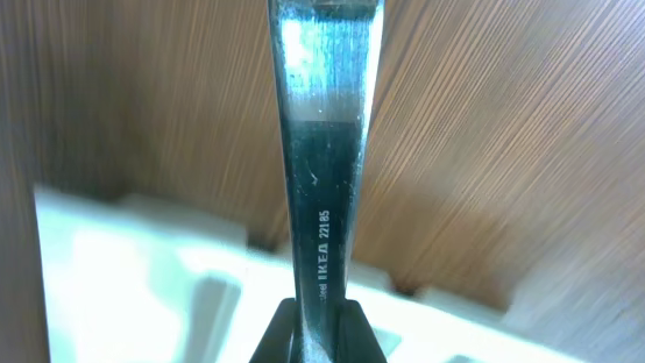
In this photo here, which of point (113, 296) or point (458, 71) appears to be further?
point (113, 296)

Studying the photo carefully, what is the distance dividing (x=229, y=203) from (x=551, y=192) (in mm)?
196

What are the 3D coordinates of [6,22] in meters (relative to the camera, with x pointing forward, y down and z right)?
(0.191, -0.082, -0.164)

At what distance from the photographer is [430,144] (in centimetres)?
21.2

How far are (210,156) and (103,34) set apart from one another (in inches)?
3.30

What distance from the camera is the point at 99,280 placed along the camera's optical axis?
261 millimetres

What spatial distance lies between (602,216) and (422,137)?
0.12m

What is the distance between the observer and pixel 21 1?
18.4 cm

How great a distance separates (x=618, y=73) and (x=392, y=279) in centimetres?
17.8

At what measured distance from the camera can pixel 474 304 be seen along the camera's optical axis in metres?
0.28

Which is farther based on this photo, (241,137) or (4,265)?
(4,265)

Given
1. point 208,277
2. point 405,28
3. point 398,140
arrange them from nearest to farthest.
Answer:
point 405,28 < point 398,140 < point 208,277

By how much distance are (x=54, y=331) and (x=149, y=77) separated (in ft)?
0.63

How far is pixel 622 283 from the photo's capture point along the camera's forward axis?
258mm

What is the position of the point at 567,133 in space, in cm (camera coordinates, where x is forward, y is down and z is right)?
(20.3, -2.6, 13.1)

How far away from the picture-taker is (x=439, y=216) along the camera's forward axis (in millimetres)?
239

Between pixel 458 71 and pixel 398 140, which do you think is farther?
pixel 398 140

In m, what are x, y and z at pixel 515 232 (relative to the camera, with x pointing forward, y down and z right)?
(0.241, 0.032, 0.122)

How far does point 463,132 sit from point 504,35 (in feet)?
0.17

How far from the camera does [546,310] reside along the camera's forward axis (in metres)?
0.28

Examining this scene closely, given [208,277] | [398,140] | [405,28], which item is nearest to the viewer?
[405,28]

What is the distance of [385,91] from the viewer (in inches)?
7.77

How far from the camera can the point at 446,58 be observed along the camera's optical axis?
0.19 m
